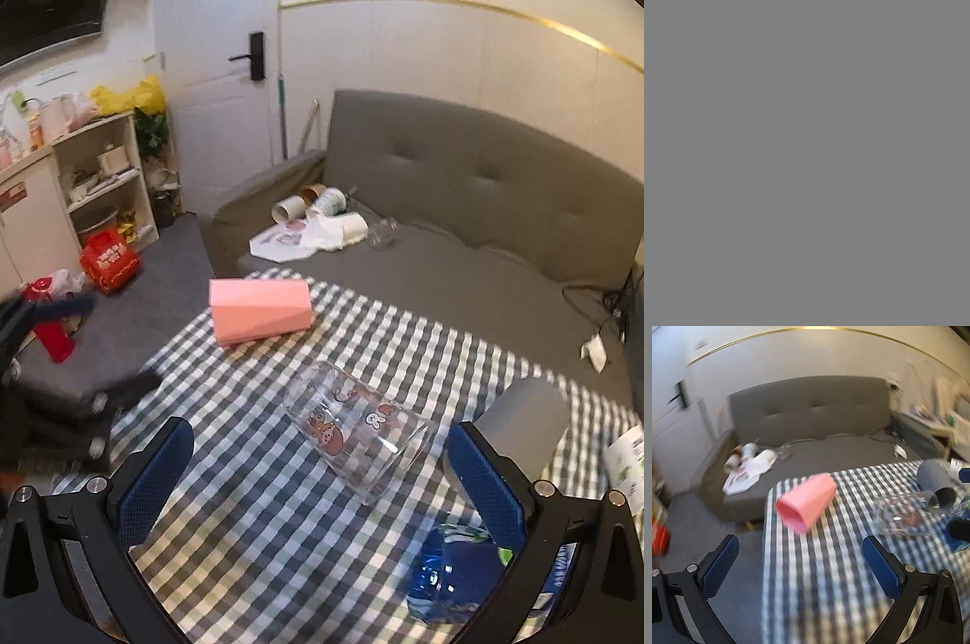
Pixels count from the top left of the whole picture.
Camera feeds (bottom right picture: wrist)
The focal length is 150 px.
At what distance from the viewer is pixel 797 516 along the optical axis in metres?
0.229

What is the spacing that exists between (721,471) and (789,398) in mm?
621

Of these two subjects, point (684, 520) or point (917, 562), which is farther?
point (684, 520)

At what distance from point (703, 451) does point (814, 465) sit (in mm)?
1013

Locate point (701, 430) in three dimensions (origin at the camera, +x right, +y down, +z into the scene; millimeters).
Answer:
(-878, -469, 933)

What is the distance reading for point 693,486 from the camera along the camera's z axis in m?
0.535

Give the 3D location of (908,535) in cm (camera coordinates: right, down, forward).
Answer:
(16.2, 8.0, 20.0)

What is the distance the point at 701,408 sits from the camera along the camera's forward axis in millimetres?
818

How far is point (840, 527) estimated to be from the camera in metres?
0.231

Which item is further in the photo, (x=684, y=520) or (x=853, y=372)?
(x=684, y=520)

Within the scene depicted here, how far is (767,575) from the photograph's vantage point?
0.175 meters

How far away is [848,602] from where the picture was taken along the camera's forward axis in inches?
5.47

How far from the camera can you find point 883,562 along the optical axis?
0.076 m

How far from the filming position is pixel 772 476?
716 mm

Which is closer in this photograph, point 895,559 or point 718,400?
point 895,559

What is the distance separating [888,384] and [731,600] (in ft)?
5.806

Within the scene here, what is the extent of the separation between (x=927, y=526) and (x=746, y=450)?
920mm

